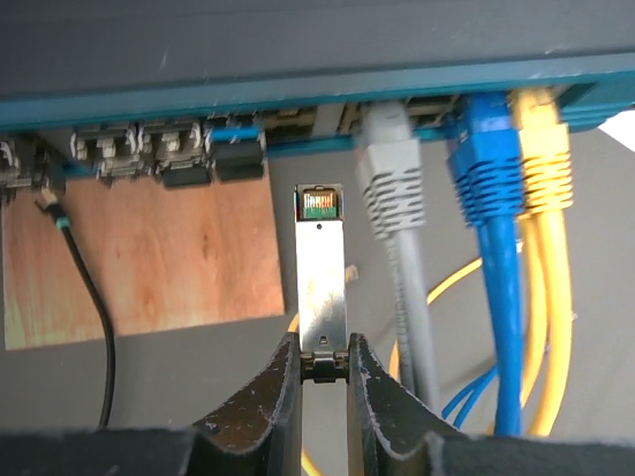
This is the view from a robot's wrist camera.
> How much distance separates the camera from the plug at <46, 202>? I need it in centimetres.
37.2
